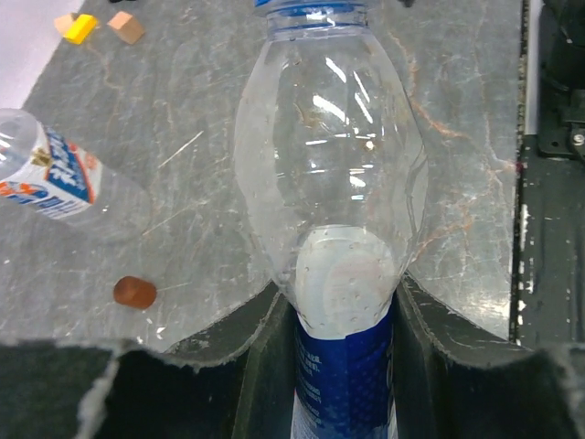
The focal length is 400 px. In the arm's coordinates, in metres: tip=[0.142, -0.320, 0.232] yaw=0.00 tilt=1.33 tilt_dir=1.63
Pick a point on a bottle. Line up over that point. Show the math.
Bottle: at (20, 162)
Where the gripper would land: (345, 270)
Error right in the image ≈ -0.287 m
Error up in the image ≈ 0.133 m
Image right, in the arm's axes = (cos(yaw), sin(yaw)) = (cos(0.00), sin(0.00)) = (1.000, 0.000)
Image up, in the arm's axes = (-sin(yaw), cos(yaw)) = (0.000, 1.000)
Move = error right * image right + error up * image up = -0.287 * (1.000, 0.000) + 0.133 * (0.000, 1.000) = (-0.287, 0.133) m
New position = tip + move = (0.142, -0.320) + (-0.287, 0.133) = (-0.145, -0.187) m
Distance to move = sqrt((-0.287)^2 + 0.133^2) = 0.316 m
Lined up already (within 0.02 m)? 0.316 >= 0.02, so no
